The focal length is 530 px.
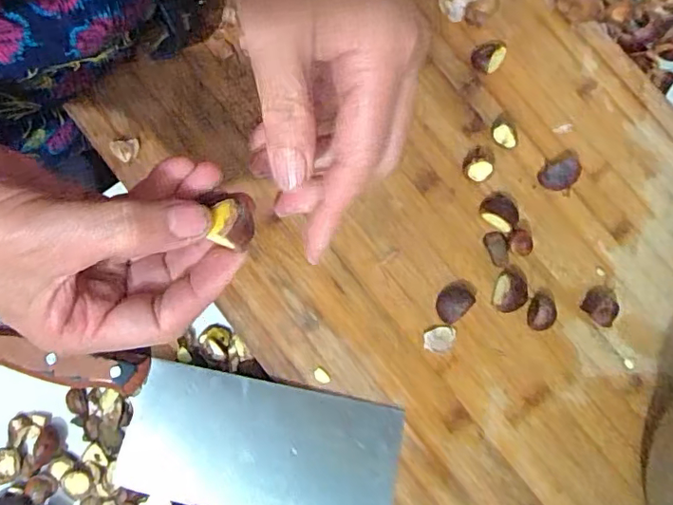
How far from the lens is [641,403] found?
42.5cm

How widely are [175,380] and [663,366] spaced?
0.348 m

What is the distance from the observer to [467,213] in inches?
16.38

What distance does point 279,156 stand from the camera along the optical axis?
0.202m

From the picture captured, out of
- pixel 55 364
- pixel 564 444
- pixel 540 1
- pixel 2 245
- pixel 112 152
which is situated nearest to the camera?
pixel 2 245

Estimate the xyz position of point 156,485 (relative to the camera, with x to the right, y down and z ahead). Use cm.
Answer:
(-12.3, 15.8, 34.9)

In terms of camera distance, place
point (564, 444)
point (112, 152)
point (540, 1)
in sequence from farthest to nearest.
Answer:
1. point (540, 1)
2. point (564, 444)
3. point (112, 152)

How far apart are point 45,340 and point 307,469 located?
0.230m

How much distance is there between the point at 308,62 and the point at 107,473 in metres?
0.312

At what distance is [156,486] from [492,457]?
23.2cm

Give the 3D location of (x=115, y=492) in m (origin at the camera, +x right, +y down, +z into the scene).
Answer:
(-0.155, 0.167, 0.354)

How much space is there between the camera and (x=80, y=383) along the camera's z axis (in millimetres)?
334

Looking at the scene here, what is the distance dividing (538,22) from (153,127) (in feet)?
1.036

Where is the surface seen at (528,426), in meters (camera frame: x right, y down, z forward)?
(0.129, 0.122, 0.408)

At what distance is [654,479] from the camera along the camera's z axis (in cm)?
41.5

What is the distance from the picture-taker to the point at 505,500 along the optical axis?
395 mm

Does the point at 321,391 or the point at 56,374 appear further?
the point at 321,391

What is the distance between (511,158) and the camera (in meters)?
0.428

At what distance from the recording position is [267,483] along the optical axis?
14.27 inches

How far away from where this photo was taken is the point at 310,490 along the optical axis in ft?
1.204

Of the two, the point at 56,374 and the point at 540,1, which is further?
the point at 540,1

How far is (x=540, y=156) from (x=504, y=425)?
20.1 centimetres

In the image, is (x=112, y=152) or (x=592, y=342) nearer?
(x=112, y=152)
